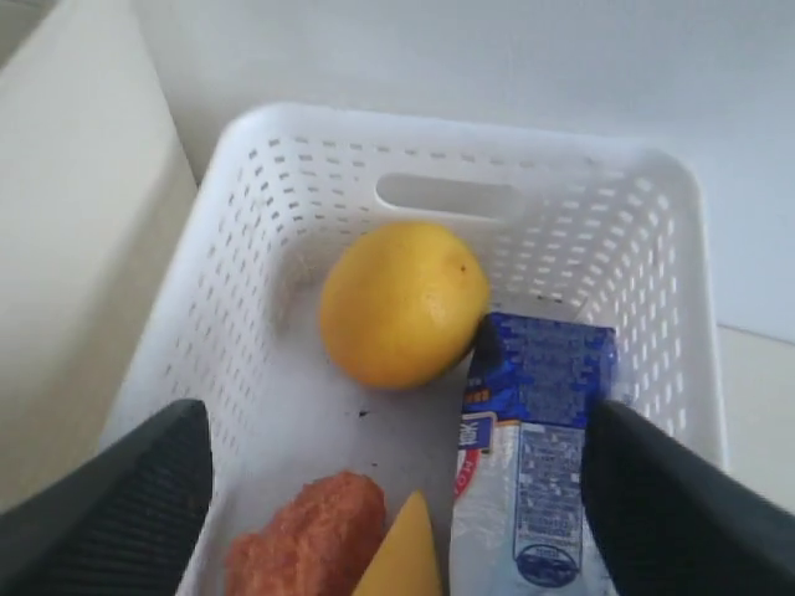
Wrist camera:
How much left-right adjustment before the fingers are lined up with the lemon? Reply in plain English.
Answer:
The horizontal offset in the image from the tool tip to the lemon is 0.3 cm to the right.
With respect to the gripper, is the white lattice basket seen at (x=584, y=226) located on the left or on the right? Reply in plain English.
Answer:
Relative to the gripper, the white lattice basket is on the right.
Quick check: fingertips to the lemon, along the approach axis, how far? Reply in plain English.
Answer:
For the fingertips to be even with the lemon, the arm must advance 8.6 cm.
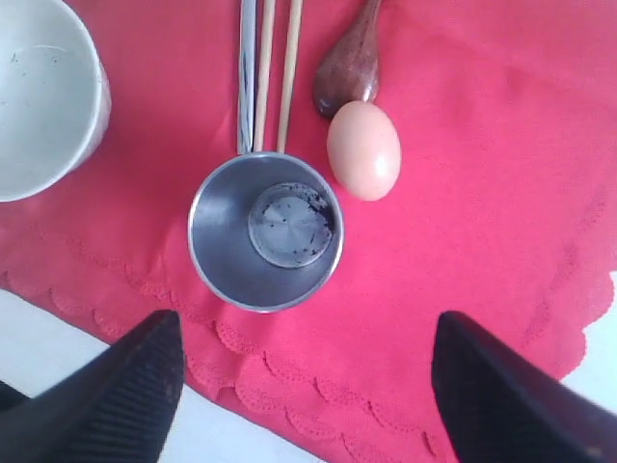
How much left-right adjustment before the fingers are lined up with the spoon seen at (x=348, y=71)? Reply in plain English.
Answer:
The horizontal offset in the image from the tool tip to the spoon seen at (x=348, y=71) is 2.6 cm to the right.
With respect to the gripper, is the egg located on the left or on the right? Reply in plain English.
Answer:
Relative to the gripper, the egg is on the right.
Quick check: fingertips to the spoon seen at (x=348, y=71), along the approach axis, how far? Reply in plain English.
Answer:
For the fingertips to be even with the spoon seen at (x=348, y=71), the arm must advance 20.0 cm.
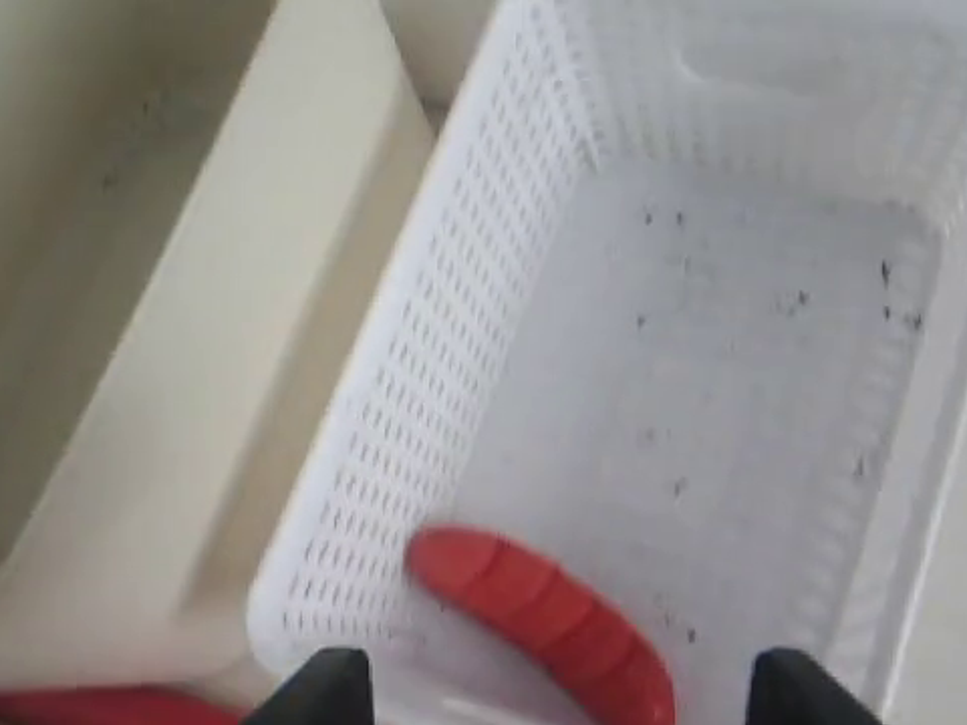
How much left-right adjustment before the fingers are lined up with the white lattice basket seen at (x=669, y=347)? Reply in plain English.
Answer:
The horizontal offset in the image from the tool tip to the white lattice basket is 3.8 cm to the right.
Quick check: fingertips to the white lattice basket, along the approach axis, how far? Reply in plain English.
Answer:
For the fingertips to be even with the white lattice basket, the arm must advance 21.3 cm.
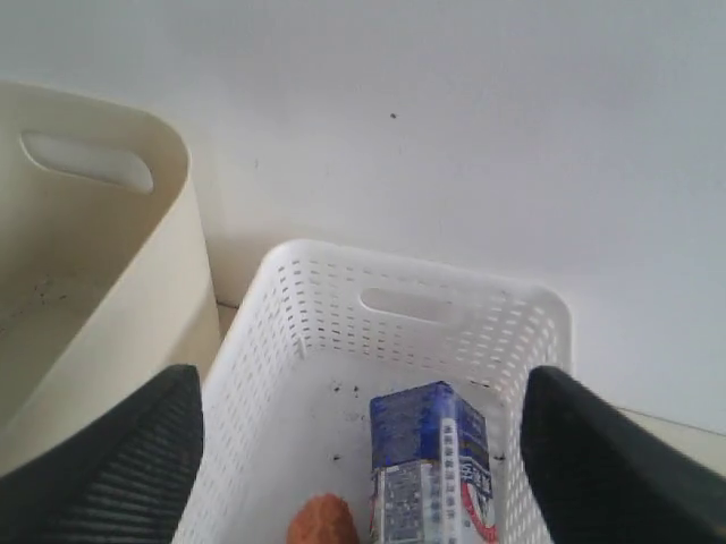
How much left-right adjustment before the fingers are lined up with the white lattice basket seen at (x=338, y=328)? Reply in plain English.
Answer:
The horizontal offset in the image from the tool tip to the white lattice basket is 1.2 cm to the left.
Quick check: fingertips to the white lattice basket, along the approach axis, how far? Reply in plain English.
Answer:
For the fingertips to be even with the white lattice basket, the arm must advance 18.0 cm.
